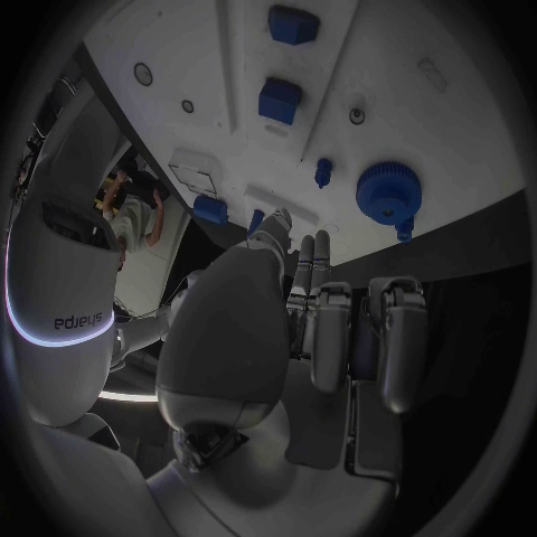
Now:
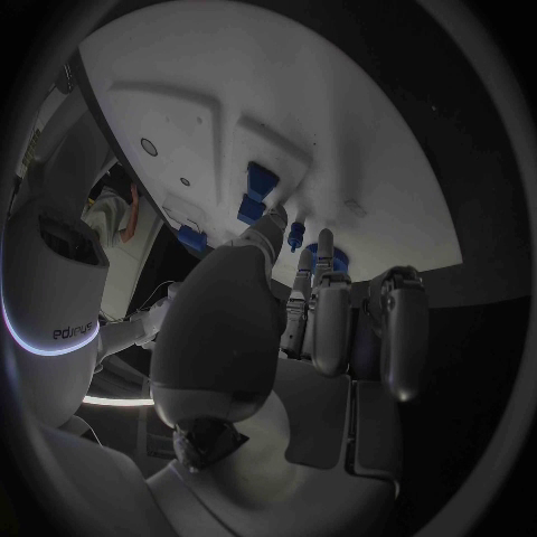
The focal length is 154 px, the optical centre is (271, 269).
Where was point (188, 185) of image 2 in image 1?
[192, 111]
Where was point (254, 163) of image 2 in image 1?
[278, 11]
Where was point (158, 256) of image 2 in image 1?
[185, 255]
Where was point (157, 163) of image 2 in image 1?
[154, 96]
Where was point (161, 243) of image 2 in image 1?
[188, 242]
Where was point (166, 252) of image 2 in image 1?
[193, 250]
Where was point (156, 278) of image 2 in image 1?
[184, 276]
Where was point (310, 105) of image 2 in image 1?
out of view
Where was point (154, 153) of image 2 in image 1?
[149, 80]
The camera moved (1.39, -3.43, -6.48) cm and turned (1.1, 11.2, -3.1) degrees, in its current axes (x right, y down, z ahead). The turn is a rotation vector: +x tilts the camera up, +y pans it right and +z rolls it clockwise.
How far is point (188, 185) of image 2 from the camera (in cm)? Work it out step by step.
In image 1: (192, 111)
Lens distortion: too large to triangulate
Depth by eye ≈ 14.5 cm
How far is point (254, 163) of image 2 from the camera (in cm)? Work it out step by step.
In image 1: (278, 11)
Lens distortion: too large to triangulate
Depth by eye ≈ 9.7 cm
